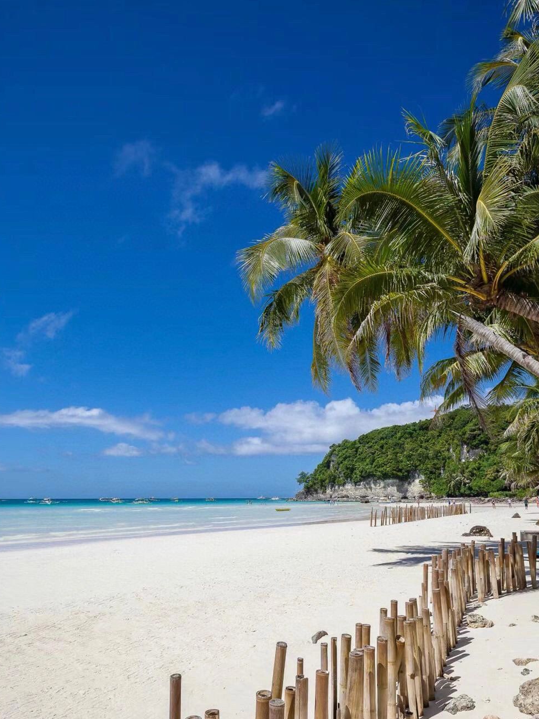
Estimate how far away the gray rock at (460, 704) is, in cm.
357.6
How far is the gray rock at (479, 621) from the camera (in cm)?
544.5
